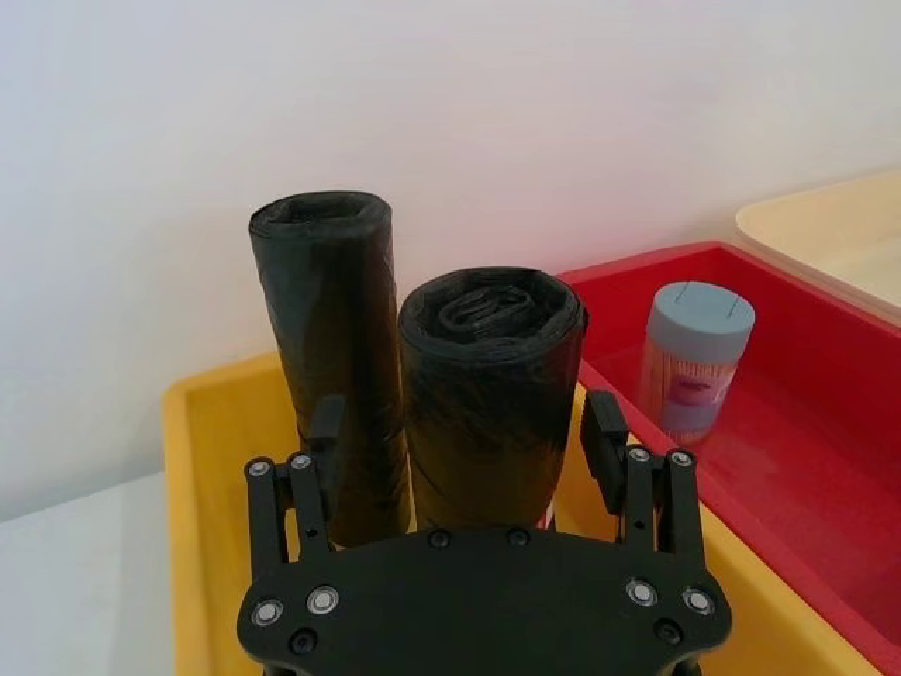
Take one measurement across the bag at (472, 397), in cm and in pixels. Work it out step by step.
True size ≈ 4.4 cm
Opposite edges: (404, 399), (573, 395)
Size in the image = √((573 − 404)² + (399 − 395)²) = 169 px
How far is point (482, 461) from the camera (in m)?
0.14
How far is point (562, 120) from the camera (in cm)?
32.6
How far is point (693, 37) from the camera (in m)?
0.34
